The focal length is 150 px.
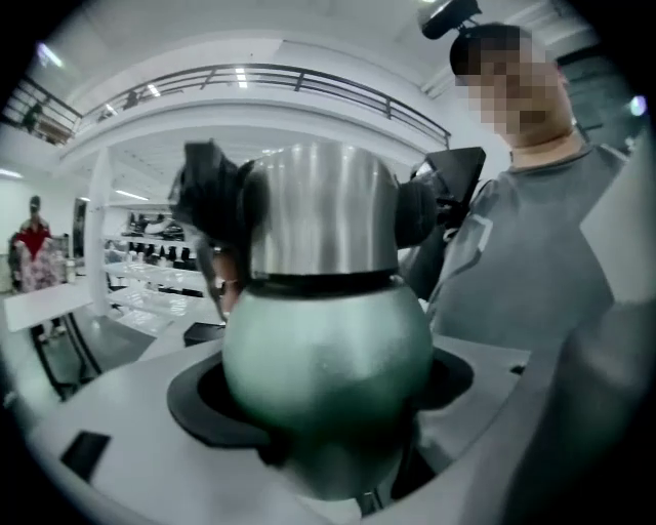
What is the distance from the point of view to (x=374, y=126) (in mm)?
1324

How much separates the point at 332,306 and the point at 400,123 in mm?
2207

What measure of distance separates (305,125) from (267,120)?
0.39m

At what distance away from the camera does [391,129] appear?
4.396 feet

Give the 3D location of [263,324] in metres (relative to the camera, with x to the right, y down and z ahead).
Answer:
(-0.033, 0.035, 0.075)

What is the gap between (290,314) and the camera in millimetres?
74

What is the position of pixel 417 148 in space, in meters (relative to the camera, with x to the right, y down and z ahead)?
(1.112, -1.362, 1.488)

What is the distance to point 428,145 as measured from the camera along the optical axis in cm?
144.3

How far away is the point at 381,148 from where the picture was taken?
56.65 inches

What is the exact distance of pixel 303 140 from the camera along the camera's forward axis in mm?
1416

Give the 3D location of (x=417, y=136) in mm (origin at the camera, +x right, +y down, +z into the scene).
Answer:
(1089, -1468, 1403)

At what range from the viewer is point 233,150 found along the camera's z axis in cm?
188.9

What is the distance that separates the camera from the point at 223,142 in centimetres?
165.4

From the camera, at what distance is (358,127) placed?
4.434ft
